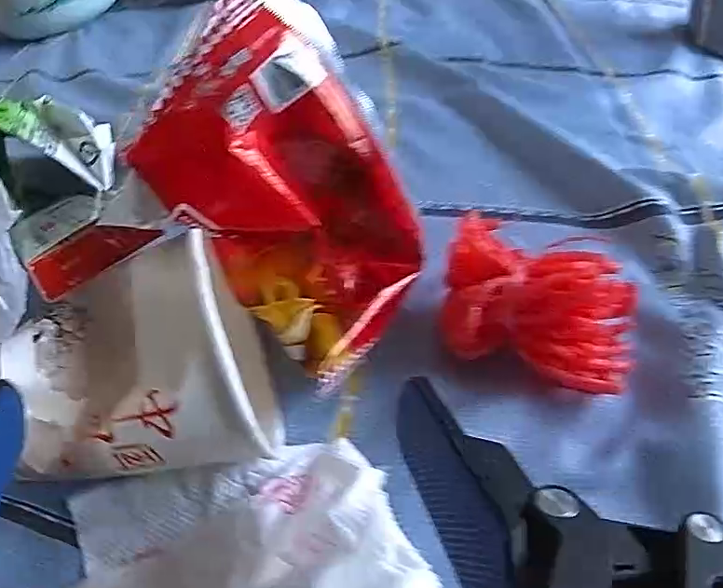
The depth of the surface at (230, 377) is 13 cm.
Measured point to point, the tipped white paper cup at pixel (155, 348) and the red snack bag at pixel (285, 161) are 6 cm apart.
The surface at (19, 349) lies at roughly 15 cm from the camera.
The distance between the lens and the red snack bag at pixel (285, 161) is 16 cm.
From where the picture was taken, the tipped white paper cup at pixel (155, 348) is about 14 cm away.
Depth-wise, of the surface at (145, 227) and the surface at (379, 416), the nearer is the surface at (145, 227).
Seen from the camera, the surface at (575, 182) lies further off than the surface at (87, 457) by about 12 cm.
